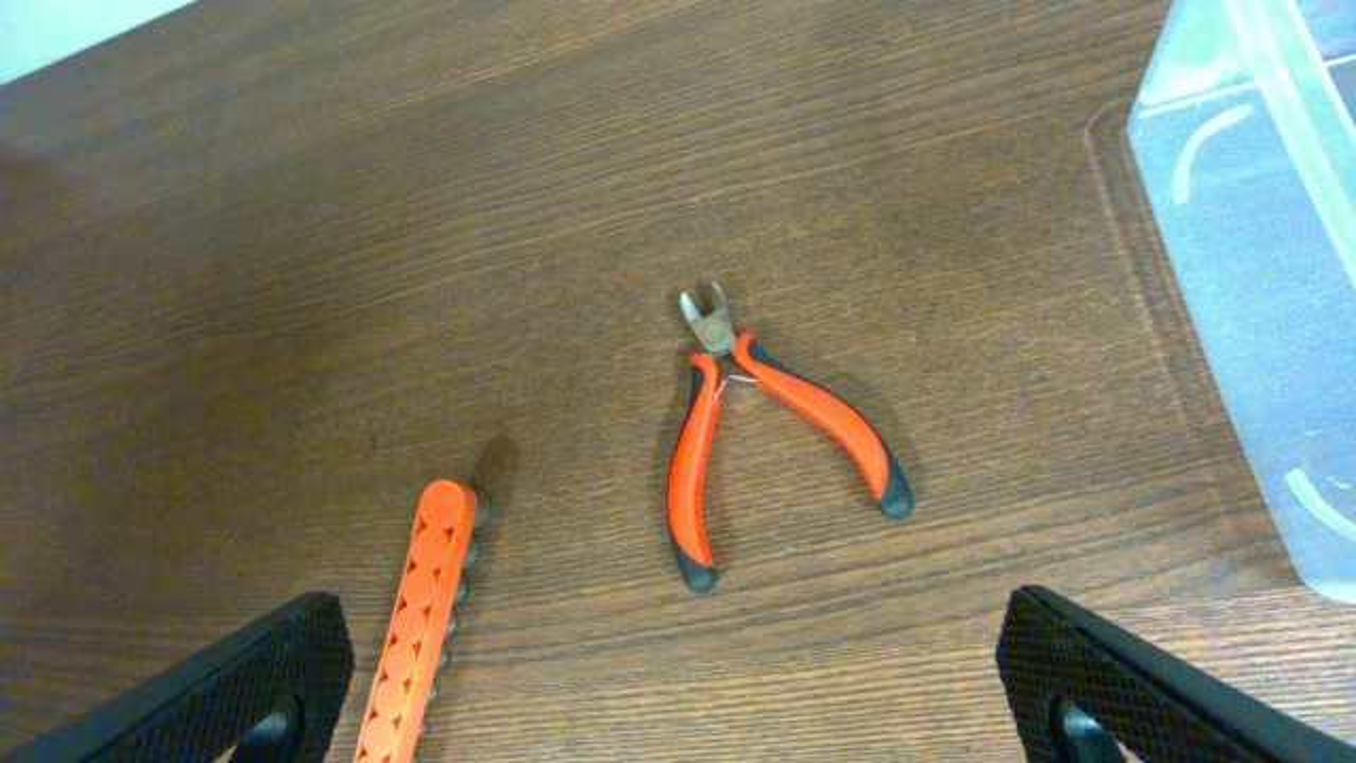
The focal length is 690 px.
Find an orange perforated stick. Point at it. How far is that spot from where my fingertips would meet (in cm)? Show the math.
Where the fingertips would meet: at (672, 627), depth ≈ 9.5 cm
Orange perforated stick: at (450, 505), depth ≈ 25.3 cm
Forward = object depth - fingertip depth = 25.3 - 9.5 = 15.8 cm
Right of the fingertips ≈ -8.4 cm
Down from the fingertips ≈ 1.1 cm
Total distance = sqrt(forward^2 + right^2 + down^2) = sqrt(15.8^2 + (-8.4)^2 + 1.1^2) = 17.9 cm
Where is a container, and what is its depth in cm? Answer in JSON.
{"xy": [1240, 117], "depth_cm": 15.8}
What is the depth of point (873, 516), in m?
0.23
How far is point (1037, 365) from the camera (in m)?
0.23
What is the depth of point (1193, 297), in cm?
20.6
